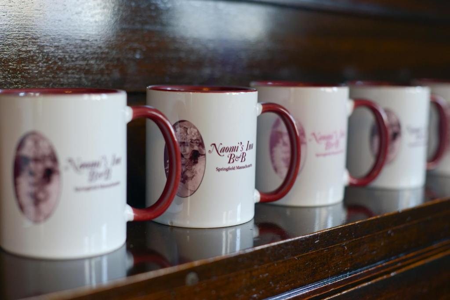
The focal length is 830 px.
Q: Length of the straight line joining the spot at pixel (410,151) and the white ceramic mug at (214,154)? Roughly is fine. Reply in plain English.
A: 231 millimetres or so.
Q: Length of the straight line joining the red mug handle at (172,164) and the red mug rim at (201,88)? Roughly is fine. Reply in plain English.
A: 93 millimetres or so.
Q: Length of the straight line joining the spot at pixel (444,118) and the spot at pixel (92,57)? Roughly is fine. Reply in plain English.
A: 354 millimetres or so.
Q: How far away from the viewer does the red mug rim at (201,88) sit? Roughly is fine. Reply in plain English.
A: Depth: 632 millimetres.
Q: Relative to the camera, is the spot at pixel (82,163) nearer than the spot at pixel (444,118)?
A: yes
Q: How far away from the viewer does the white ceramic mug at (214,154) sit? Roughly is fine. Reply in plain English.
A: Roughly 571 millimetres.
